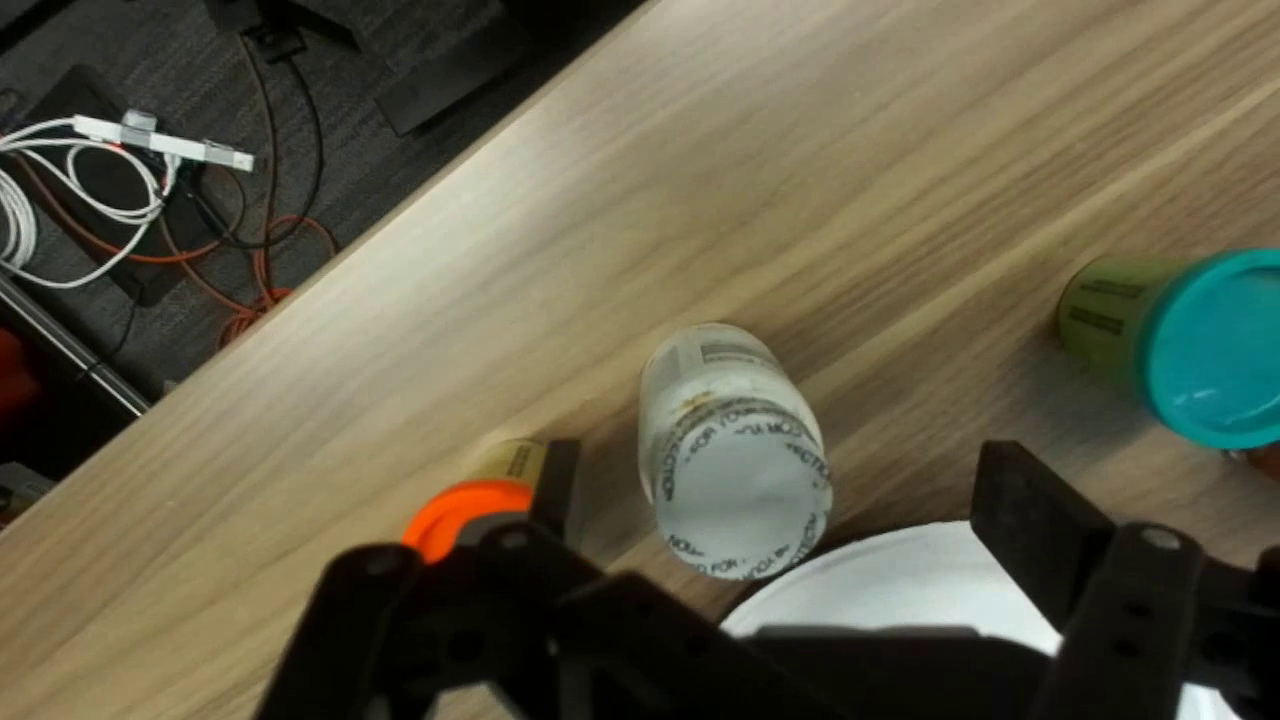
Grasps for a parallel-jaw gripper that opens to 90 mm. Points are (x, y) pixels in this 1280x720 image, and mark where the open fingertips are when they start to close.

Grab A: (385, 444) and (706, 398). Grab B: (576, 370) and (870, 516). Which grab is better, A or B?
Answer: B

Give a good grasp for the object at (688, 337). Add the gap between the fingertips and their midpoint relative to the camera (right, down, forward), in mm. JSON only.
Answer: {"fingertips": [[613, 477], [851, 411]], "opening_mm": 63, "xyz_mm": [23, 21, 189]}

